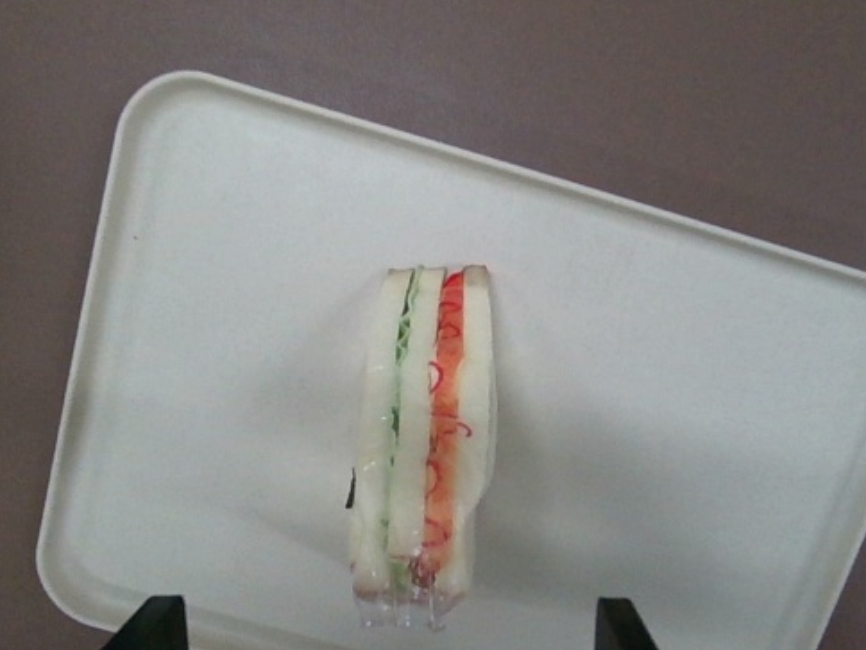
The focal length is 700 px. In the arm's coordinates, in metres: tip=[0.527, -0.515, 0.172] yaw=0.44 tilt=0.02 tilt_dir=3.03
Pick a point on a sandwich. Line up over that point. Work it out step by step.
Sandwich: pixel (428, 455)
Where the gripper would land: (417, 496)
Error right in the picture ~ 0.004 m
Error up in the picture ~ 0.013 m
Picture right, in the arm's axes = (cos(yaw), sin(yaw)) = (cos(0.44), sin(0.44)) = (0.905, 0.426)
Picture up, in the arm's axes = (-sin(yaw), cos(yaw)) = (-0.426, 0.905)
Move = error right * picture right + error up * picture up = 0.004 * (0.905, 0.426) + 0.013 * (-0.426, 0.905) = (-0.002, 0.013) m
Target = tip + move = (0.527, -0.515) + (-0.002, 0.013) = (0.525, -0.502) m
Distance to move = sqrt((-0.002)**2 + 0.013**2) = 0.013 m
Already lined up (within 0.02 m)? 0.013 < 0.02, so yes
